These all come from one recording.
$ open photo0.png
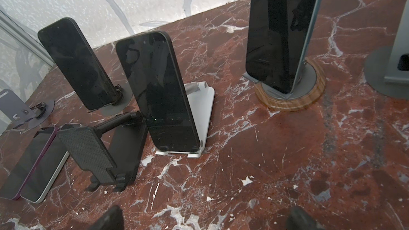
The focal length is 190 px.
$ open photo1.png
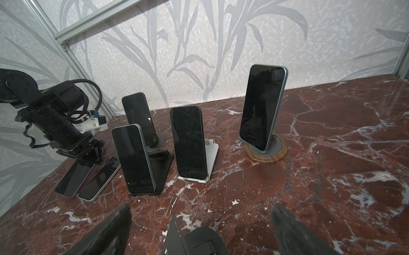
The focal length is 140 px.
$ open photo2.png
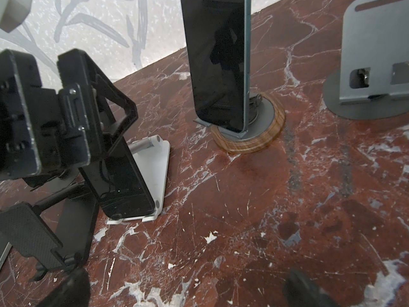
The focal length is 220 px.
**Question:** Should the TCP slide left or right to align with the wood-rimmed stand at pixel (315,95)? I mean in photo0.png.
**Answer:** right

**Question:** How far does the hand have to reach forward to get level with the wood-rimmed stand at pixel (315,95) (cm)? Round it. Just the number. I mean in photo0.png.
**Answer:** 16

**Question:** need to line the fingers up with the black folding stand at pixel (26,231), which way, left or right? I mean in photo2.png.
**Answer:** left

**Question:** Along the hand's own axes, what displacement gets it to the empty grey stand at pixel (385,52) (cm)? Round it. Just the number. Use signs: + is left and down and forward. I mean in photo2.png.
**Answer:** -17, -8, 14

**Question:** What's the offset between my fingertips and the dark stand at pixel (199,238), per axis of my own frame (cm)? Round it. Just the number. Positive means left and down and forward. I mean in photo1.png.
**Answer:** 0, 17, 8

